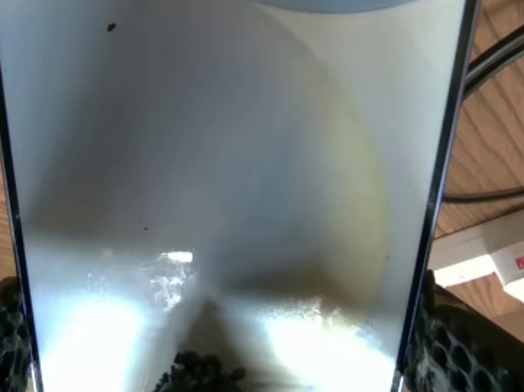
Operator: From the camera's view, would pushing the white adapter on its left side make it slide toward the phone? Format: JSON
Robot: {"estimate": "no"}
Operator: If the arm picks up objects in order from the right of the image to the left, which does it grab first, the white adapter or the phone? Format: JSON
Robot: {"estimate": "the white adapter"}
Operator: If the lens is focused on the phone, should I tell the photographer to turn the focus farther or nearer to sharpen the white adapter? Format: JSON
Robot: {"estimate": "farther"}
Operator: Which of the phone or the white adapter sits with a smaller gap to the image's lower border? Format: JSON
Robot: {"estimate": "the white adapter"}
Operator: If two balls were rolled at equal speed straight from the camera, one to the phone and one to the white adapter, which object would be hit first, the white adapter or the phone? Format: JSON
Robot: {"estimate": "the phone"}
